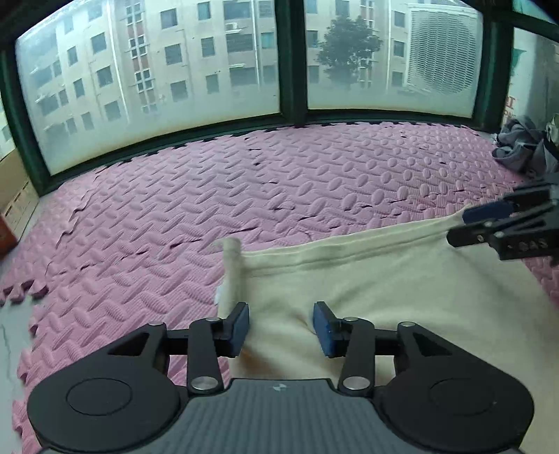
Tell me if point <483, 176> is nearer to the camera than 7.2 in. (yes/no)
No.
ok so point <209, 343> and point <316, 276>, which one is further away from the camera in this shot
point <316, 276>
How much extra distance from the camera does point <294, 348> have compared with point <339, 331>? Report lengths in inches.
1.9
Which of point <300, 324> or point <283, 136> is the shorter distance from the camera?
point <300, 324>
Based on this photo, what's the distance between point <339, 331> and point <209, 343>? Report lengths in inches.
2.1
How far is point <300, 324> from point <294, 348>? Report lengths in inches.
0.7
